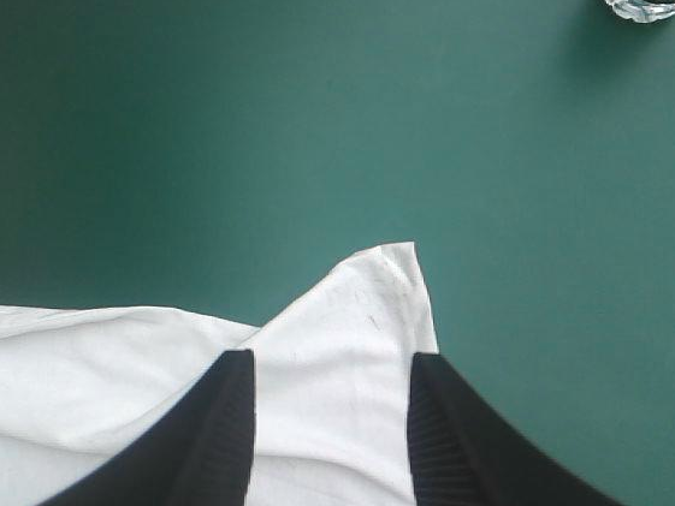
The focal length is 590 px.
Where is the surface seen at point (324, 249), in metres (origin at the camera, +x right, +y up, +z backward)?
(-0.009, 0.002, -0.385)

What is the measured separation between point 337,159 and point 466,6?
5.84 inches

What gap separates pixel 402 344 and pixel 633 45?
263 millimetres

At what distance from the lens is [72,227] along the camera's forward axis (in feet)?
1.292

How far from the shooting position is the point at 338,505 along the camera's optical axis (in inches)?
13.58

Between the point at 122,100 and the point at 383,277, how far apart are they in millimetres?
222

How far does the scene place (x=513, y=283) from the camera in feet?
1.234

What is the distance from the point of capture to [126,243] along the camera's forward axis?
0.390m

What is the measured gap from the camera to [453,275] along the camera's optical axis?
1.242 ft

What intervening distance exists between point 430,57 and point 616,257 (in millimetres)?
182

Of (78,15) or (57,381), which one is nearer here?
(57,381)

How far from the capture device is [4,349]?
14.66 inches

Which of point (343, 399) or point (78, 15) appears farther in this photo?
point (78, 15)

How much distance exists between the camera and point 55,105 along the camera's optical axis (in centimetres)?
41.7

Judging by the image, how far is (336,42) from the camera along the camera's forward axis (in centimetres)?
42.3

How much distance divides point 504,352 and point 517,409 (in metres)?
0.033

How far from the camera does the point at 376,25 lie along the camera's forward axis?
1.394ft

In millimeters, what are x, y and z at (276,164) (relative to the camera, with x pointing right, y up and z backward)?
(-42, 61, -401)

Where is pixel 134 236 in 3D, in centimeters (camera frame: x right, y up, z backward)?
(-13.4, 1.1, -39.1)

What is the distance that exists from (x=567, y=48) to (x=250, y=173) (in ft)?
0.772
